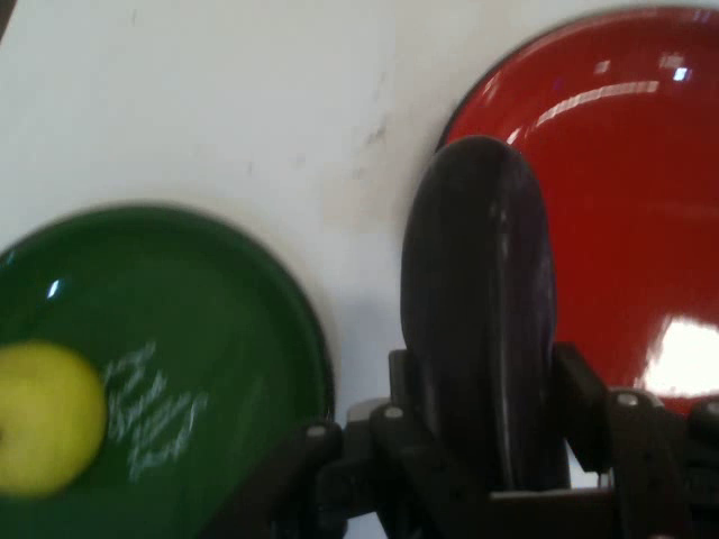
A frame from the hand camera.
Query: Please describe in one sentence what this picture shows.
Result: A black gripper holds a dark, glossy, elongated object resembling an eggplant above a white surface, with a green plate bearing a round yellow fruit on the left and a glossy red plate on the right.
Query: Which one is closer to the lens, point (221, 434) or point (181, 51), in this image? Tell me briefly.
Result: It looks like point (221, 434) is nearer.
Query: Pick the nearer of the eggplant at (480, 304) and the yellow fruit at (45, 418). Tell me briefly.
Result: Pretty sure it's the eggplant.
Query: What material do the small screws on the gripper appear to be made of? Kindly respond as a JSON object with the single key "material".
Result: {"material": "metal"}
